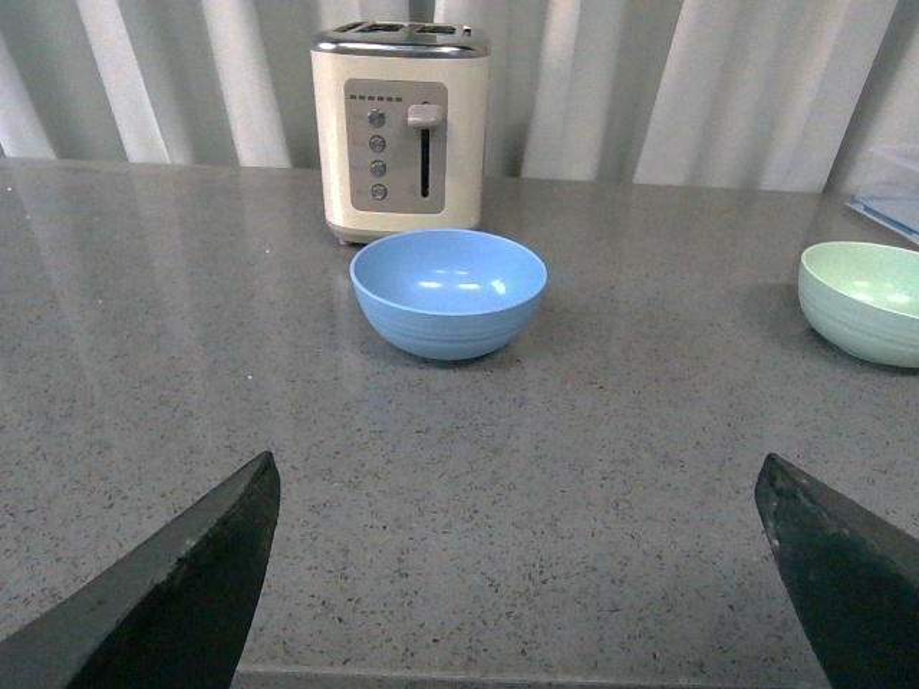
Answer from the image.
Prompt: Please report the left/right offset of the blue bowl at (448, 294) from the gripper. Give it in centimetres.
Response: 1.6 cm left.

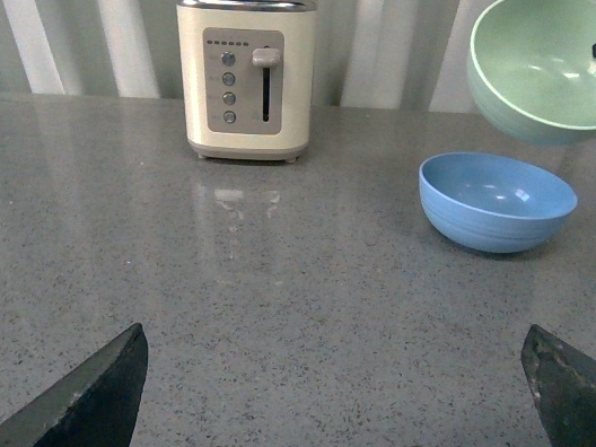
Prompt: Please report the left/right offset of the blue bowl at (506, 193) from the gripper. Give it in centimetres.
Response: 21.0 cm right.

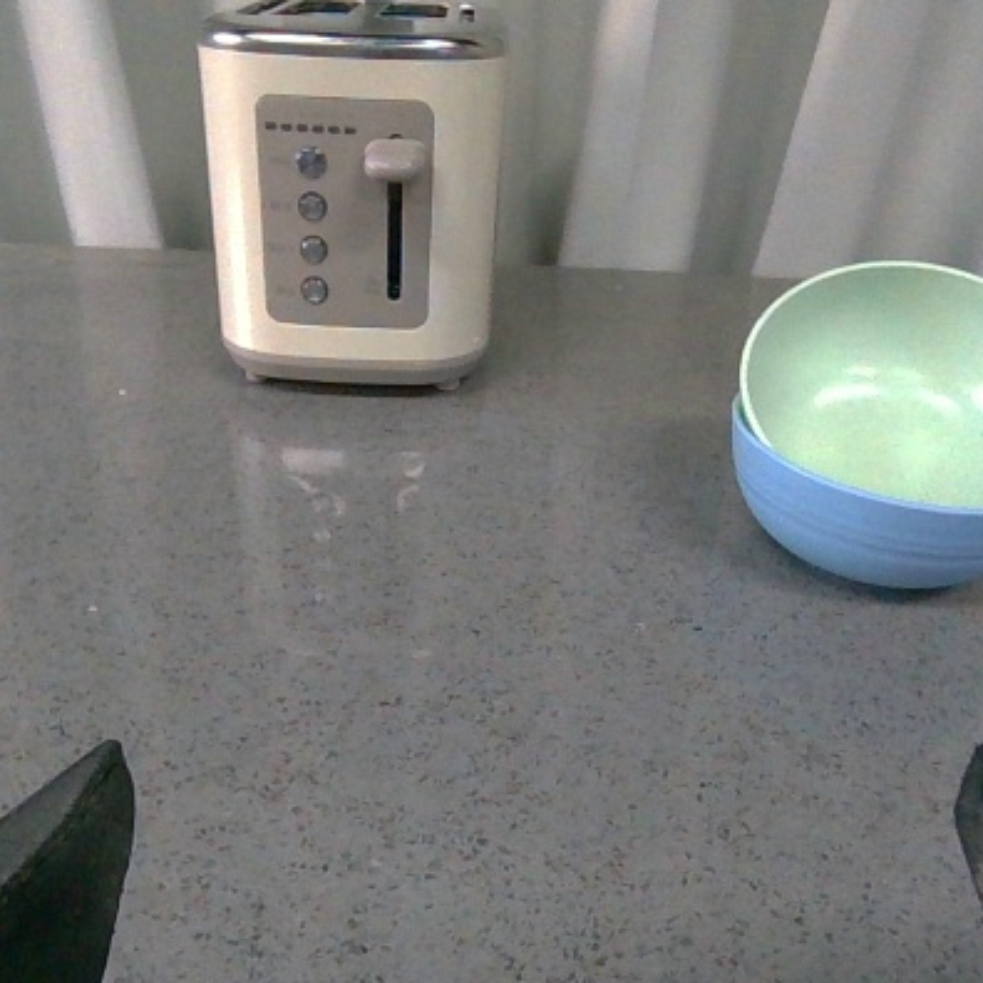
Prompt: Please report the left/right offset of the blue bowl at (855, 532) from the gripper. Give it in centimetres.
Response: 14.4 cm right.

